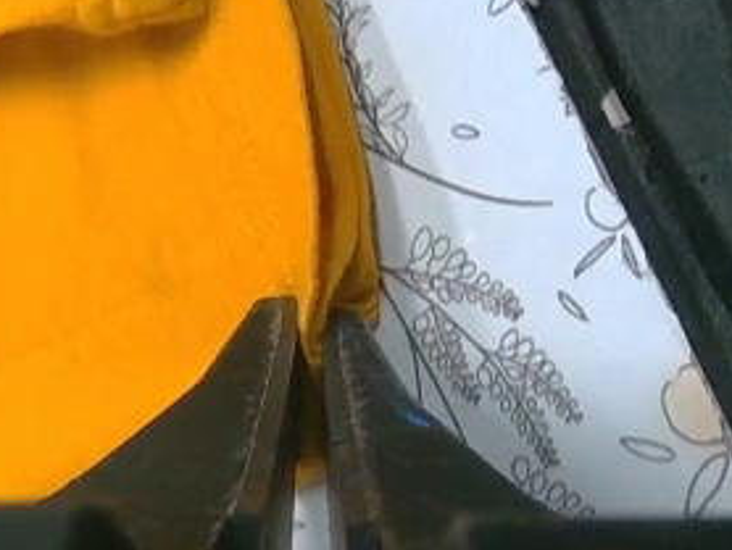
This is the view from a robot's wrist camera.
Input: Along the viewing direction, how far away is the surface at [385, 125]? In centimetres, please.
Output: 15.8 centimeters
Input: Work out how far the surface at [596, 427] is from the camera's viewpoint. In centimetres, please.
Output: 14.3 centimeters
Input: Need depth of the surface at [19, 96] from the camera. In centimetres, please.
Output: 17.4 centimeters
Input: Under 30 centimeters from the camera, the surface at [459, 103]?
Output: Yes
